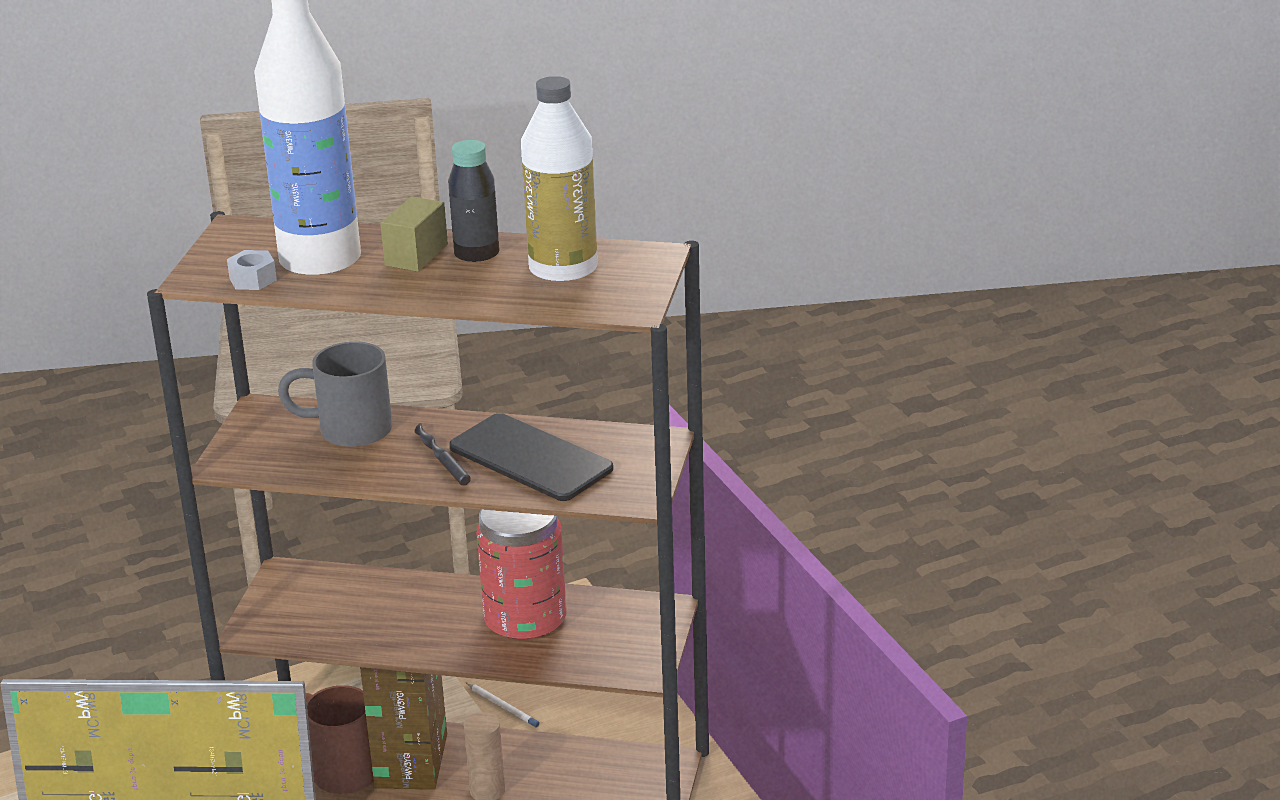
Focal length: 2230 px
What distance is the mug @ (339, 739) from the camera at, in meters? Tell me briefly. The scene depth at the mug @ (339, 739) is 2.29 metres.
Depth to point (297, 761), please. Answer in meters. Tell me briefly. The camera's distance to point (297, 761) comes out to 2.22 metres.
How far off is the phone @ (531, 456) from the bottle @ (558, 187), in meters? Answer in a sentence. The estimated distance from the phone @ (531, 456) to the bottle @ (558, 187) is 0.29 metres.
point (42, 776) or point (243, 65) nearer to camera
Answer in a sentence. Comparing point (42, 776) with point (243, 65), the nearer to the camera is point (42, 776).
Kindly provide the distance between the mug @ (339, 739) and point (297, 761). Answer in meters. Answer in a sentence. The estimated distance from point (297, 761) to the mug @ (339, 739) is 0.08 metres.
how far away is the bottle @ (558, 187) from the camera in this shot
Answer in meters. Tell me briefly. The camera is separated from the bottle @ (558, 187) by 1.96 metres.
quick q: the phone @ (531, 456) under 5 metres from the cam? Yes.
which one is more distant point (1128, 349) or point (119, 738)
Tell me briefly. For point (1128, 349) versus point (119, 738), the deeper object is point (1128, 349).
